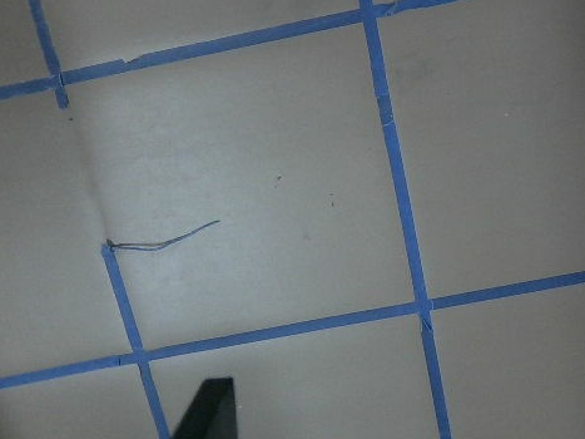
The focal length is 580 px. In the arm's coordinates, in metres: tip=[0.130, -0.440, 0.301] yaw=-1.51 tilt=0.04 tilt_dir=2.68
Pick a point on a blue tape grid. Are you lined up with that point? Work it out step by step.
Blue tape grid: at (397, 166)
Spot straight below the gripper: (390, 192)
Error right in the image ≈ 0.005 m
Error up in the image ≈ 0.022 m
Image right, in the arm's axes = (cos(yaw), sin(yaw)) = (cos(-1.51), sin(-1.51)) = (0.061, -0.998)
Image up, in the arm's axes = (-sin(yaw), cos(yaw)) = (0.998, 0.061)
Move = error right · image right + error up · image up = 0.005 · (0.061, -0.998) + 0.022 · (0.998, 0.061) = (0.022, -0.004) m
Target = tip + move = (0.130, -0.440) + (0.022, -0.004) = (0.152, -0.444) m
Length of the move = √(0.022² + (-0.004)²) = 0.022 m
Lined up (within 0.02 m)? 0.022 ≥ 0.02, so no
